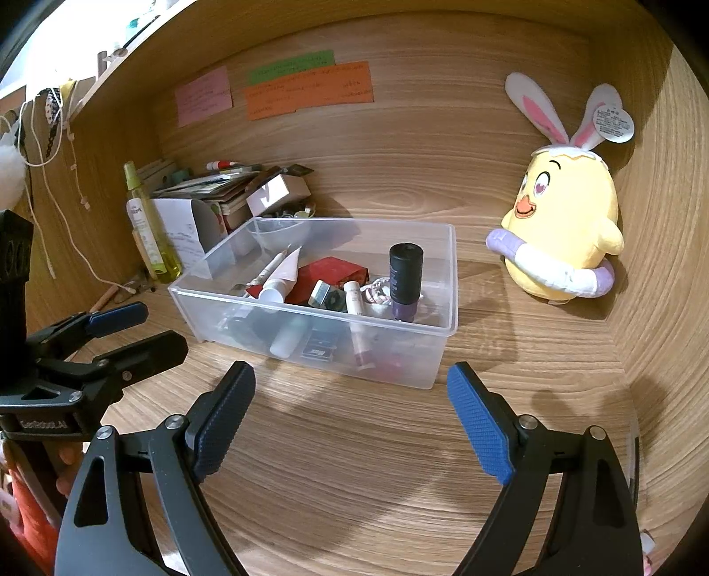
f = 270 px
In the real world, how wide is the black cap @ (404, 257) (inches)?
1.0 inches
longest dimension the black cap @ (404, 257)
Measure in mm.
48 millimeters
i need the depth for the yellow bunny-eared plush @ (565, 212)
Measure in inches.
7.4 inches
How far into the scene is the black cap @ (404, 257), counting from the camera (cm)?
19.6 centimeters
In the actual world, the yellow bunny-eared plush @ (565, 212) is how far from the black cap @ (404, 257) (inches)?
6.6 inches
